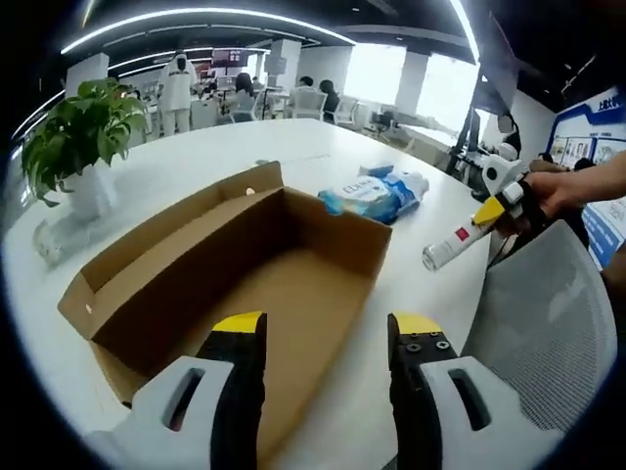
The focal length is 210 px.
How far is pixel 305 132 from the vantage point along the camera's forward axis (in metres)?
0.878

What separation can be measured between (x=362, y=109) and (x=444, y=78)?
2336 millimetres

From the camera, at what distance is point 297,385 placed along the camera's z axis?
15.6 cm

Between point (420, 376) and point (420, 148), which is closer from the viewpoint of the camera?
point (420, 376)

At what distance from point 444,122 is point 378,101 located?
177.8 centimetres

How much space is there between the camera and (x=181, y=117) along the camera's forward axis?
1.912 m

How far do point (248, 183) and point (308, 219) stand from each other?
4.62 inches

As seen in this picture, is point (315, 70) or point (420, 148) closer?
point (420, 148)

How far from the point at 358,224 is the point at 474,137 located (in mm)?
1160

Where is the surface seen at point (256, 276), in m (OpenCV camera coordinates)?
(-0.084, 0.063, 0.253)

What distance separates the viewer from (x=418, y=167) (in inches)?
29.99

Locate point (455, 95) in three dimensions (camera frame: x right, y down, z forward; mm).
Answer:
(3157, -3122, 3393)

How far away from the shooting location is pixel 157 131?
193.3cm

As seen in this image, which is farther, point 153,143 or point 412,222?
point 153,143

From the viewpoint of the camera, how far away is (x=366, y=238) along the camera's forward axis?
0.248 meters

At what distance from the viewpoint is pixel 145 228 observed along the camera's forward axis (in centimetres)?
21.7

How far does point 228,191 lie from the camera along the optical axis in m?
0.332

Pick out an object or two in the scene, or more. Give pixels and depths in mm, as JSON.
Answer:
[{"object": "red label", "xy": [462, 234], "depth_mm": 196}, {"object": "white round table", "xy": [196, 162], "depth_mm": 502}]
